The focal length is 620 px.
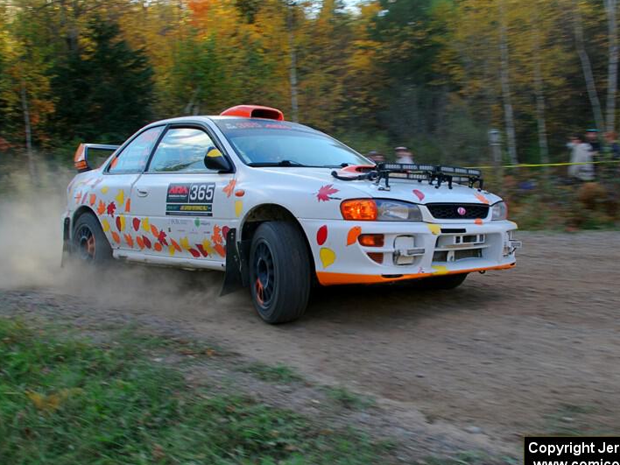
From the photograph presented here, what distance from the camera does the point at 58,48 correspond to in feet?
62.3

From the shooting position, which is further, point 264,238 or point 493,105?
point 493,105

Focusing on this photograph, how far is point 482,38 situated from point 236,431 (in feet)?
60.6

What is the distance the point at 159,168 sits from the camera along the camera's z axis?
5995 millimetres

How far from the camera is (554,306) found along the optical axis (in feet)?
16.1

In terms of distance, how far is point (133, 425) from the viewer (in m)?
2.96

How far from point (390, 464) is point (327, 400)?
2.33 ft

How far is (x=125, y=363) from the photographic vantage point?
148 inches

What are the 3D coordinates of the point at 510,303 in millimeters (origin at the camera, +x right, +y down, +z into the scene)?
(1637, 578, 5058)

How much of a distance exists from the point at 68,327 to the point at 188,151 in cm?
191

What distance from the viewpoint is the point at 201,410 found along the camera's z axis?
3.07 metres

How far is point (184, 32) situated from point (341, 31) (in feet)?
16.5

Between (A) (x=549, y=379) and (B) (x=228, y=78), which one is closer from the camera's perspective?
(A) (x=549, y=379)

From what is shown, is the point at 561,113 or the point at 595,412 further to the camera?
the point at 561,113

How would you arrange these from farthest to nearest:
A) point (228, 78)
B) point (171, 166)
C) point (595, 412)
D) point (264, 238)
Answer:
point (228, 78) > point (171, 166) > point (264, 238) > point (595, 412)

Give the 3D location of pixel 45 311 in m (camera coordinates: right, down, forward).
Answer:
(-2.32, 0.69, 5.46)

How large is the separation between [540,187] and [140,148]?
7.25m

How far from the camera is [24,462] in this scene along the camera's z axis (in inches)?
109

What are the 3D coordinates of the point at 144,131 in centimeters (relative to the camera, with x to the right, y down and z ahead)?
(-171, -104, 643)

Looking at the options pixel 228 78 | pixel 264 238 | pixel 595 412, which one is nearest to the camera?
pixel 595 412

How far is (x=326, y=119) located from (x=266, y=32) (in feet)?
11.0

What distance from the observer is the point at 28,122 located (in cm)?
1761

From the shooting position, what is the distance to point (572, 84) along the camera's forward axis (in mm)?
19757
